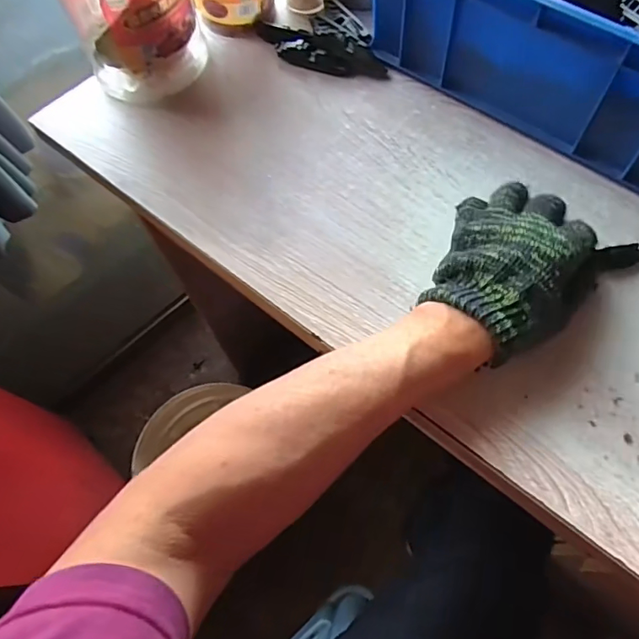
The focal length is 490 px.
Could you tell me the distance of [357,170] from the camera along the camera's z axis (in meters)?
0.452

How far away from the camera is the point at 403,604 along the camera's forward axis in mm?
532

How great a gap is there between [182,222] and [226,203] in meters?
0.042

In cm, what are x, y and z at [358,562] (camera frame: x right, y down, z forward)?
(8.2, 48.0, 99.0)

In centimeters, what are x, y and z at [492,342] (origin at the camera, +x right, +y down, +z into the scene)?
(11.7, 1.5, 32.3)

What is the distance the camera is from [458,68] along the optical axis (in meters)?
0.455

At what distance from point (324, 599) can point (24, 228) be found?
3.290 ft

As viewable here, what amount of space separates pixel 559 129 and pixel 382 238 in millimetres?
197

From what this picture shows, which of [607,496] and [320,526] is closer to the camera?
[607,496]

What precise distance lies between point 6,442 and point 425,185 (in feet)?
2.198

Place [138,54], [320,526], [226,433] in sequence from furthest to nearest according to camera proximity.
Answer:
[320,526] → [138,54] → [226,433]

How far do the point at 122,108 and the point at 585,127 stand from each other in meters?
0.441

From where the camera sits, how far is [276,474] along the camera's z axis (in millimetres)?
281

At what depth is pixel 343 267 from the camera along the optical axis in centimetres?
41.2

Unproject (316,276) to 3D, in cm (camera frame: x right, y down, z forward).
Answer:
(-0.1, -3.6, 41.0)

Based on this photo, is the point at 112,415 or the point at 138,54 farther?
the point at 112,415

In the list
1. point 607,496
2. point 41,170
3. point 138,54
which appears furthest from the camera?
point 41,170

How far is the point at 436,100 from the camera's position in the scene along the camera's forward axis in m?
0.479

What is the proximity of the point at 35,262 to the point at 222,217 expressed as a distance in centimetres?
93.0

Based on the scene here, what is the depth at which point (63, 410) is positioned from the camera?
1.012 meters

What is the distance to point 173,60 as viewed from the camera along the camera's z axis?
1.582ft

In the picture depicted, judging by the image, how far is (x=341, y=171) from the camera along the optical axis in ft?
1.484

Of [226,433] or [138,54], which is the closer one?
[226,433]
